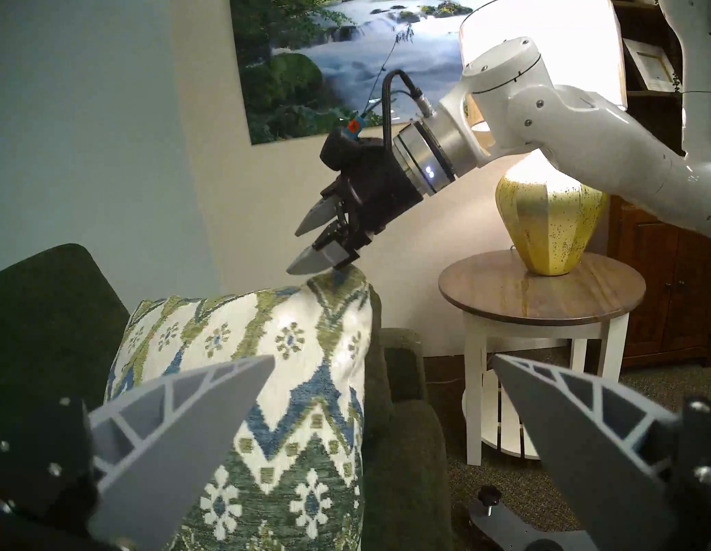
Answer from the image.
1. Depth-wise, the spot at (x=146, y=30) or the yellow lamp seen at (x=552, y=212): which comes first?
the yellow lamp seen at (x=552, y=212)
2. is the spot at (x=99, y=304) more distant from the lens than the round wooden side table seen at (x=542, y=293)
no
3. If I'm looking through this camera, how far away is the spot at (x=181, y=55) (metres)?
around 1.394 m
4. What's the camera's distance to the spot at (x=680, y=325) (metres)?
around 1.128 m
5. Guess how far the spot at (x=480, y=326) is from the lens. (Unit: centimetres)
around 86.7 cm
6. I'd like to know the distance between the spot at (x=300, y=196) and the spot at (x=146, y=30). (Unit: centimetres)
around 99.5 cm
